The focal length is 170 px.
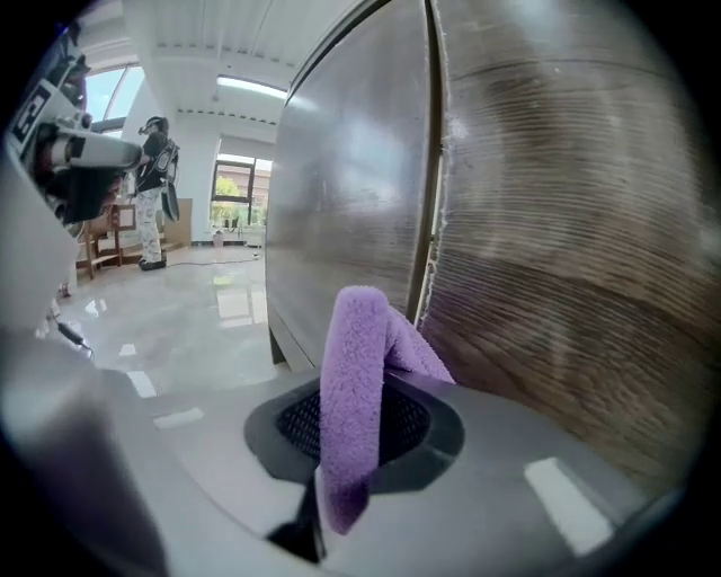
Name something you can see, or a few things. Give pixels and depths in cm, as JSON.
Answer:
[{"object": "cloth", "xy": [355, 394], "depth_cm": 6.5}]

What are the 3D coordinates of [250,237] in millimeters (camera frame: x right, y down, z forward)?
(-2393, -933, 3313)

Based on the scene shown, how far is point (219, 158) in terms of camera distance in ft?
8.780

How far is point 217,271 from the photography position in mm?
1265

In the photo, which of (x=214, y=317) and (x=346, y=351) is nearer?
(x=346, y=351)

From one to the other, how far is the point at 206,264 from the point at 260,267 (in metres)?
0.625

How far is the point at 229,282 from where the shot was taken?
1.035 meters

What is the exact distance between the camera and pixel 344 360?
68 mm

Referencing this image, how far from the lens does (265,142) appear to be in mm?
3148

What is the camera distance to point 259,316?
2.237ft

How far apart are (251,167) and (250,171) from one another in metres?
0.115

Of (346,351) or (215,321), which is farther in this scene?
(215,321)

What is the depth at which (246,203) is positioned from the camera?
3437mm

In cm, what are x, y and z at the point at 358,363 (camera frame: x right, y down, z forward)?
(0.0, 3.5, 6.8)

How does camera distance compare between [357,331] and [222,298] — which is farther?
[222,298]

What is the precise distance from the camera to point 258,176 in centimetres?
339.5

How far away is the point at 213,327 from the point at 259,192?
4.256 meters

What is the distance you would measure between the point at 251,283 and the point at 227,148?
4.089 m
